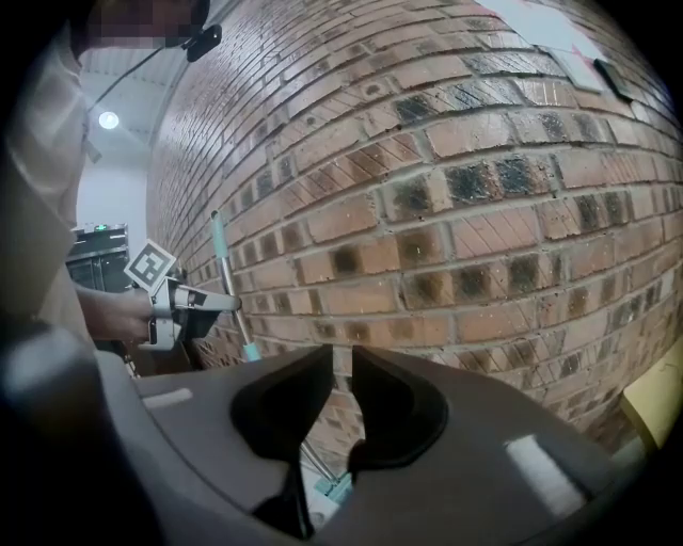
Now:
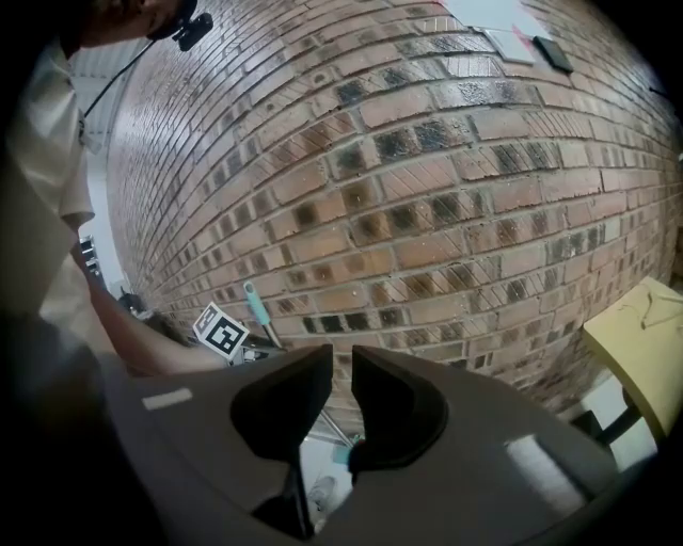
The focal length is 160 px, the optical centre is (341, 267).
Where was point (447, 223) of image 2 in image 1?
[522, 292]
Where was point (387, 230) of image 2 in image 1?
[451, 295]
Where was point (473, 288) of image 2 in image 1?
[530, 365]
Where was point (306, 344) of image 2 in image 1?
hidden
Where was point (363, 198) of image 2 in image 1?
[425, 251]
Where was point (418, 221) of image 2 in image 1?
[491, 287]
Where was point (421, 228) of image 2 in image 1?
[492, 297]
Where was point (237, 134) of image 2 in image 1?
[270, 151]
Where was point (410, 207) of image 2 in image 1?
[483, 269]
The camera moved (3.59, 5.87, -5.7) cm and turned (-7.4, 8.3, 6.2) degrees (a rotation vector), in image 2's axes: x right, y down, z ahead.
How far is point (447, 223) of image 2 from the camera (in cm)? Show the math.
Same point in image 1: (522, 292)
Lens distortion: too large to triangulate
Depth ~ 22.6 cm
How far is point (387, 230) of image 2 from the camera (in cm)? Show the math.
Same point in image 1: (451, 295)
Lens distortion: too large to triangulate
Depth ~ 25.8 cm
